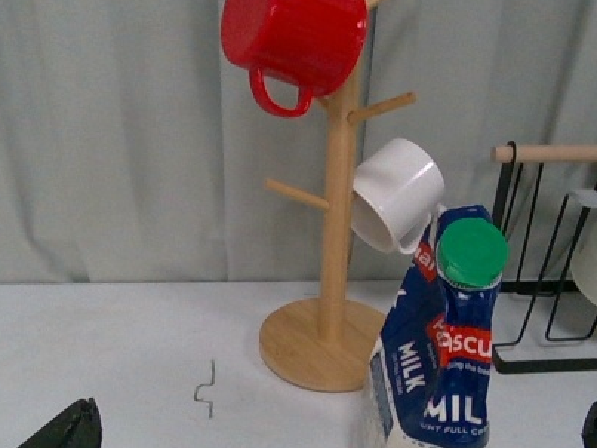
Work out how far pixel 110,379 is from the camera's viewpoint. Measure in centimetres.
48.0cm
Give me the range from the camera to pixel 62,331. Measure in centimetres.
53.9cm
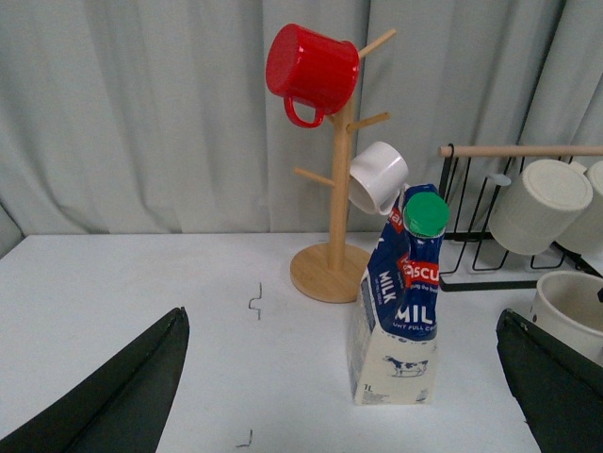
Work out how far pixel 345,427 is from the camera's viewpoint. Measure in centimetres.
33.7cm
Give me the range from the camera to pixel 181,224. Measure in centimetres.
60.2cm
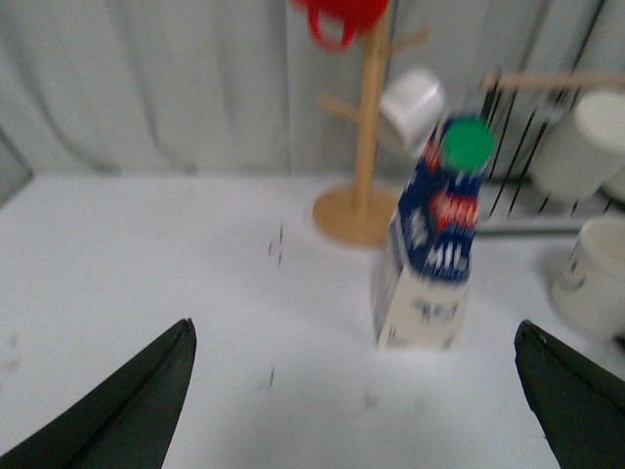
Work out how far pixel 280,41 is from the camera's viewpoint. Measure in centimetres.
45.1cm
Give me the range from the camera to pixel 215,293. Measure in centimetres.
41.8cm
